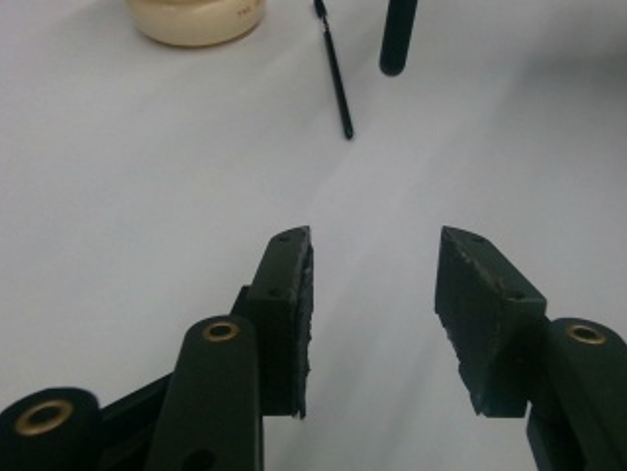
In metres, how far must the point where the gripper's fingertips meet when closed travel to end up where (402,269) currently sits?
0.09

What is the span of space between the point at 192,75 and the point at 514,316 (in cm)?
28.2

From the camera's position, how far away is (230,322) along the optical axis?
7.4cm

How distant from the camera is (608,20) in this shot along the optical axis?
0.33 m

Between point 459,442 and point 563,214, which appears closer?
point 459,442

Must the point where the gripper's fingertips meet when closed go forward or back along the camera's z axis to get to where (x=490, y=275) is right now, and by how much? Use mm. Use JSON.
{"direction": "back", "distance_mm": 35}

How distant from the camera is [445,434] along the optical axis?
6.24 inches

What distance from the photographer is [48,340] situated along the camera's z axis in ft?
0.62

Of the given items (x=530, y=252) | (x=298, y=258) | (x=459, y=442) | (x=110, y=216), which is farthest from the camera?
(x=110, y=216)

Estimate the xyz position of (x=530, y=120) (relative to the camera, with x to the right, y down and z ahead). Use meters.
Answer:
(0.137, -0.072, 0.259)

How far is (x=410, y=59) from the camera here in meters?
0.30

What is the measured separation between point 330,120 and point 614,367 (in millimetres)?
228

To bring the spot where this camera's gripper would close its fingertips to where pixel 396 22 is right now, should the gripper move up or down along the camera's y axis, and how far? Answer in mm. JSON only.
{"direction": "up", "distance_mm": 96}

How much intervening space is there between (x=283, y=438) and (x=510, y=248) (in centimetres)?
13.7

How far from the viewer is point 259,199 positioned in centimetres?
23.0

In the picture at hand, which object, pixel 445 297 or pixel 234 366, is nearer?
pixel 234 366

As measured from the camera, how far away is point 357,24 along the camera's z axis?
330 mm

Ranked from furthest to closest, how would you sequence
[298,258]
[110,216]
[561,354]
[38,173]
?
[38,173] → [110,216] → [298,258] → [561,354]

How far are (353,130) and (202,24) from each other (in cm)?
13.6

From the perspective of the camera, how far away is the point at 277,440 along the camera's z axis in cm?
16.0

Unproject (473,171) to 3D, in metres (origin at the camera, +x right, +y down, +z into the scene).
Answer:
(0.091, -0.036, 0.236)

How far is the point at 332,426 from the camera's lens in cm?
16.2

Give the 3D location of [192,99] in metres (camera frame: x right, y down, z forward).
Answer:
(-0.078, -0.088, 0.281)

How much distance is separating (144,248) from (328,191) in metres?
0.10

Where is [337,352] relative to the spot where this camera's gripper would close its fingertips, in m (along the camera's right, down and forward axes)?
(-0.006, 0.042, 0.067)

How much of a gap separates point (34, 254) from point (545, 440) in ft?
0.75

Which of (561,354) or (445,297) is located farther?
(445,297)
